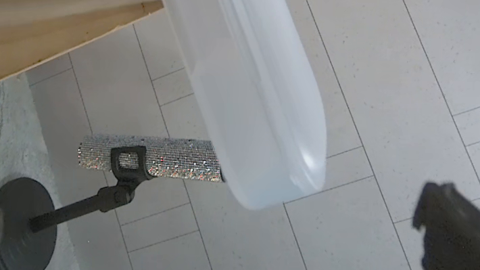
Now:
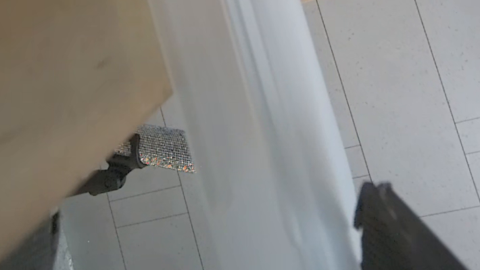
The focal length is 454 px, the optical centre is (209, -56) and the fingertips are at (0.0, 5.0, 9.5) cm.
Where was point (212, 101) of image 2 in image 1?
[191, 5]
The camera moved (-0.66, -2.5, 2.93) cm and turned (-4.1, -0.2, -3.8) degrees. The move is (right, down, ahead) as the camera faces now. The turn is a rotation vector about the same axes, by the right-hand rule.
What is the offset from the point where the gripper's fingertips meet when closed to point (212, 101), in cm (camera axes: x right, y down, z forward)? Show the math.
Match in image 1: (191, 5)
Lens distortion: small
Corrected for the turn = (191, 5) rotated by (4.1, 0.2, 3.8) degrees = (190, -29)
Disparity in y = -29 - 101 = -130 px
Pixels from centre = -29 - (-56) = 27 px
Depth = (focal length × move down - pixels from centre × move ahead) / disparity = (454 × (-2.5) - 27 × 2.93) / (-130) = (-1135 - 79.11) / (-130) = -1214.11 / (-130) = 9.3 cm
Right of the camera ≈ 0.1 cm
Down from the camera ≈ 3.0 cm
Offset = (right, down, depth) - fingertips = (0.1, 3.0, 9.3) - (0.0, 5.0, 9.5) = (0.1, -2.0, -0.2) cm
Between the fingers? no
